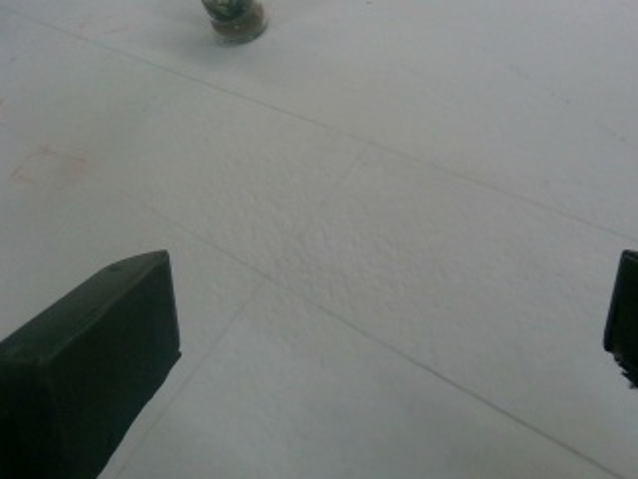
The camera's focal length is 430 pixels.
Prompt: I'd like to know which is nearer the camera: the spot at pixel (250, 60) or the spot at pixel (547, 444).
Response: The spot at pixel (547, 444)

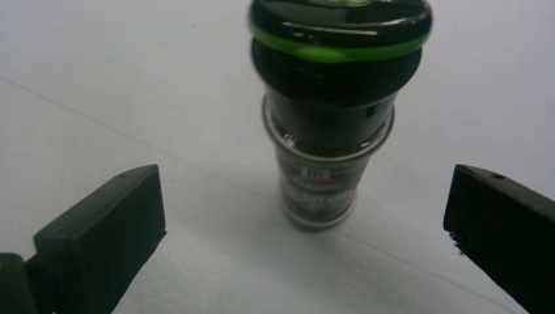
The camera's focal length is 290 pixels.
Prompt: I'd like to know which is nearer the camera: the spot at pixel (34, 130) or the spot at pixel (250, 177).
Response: The spot at pixel (250, 177)

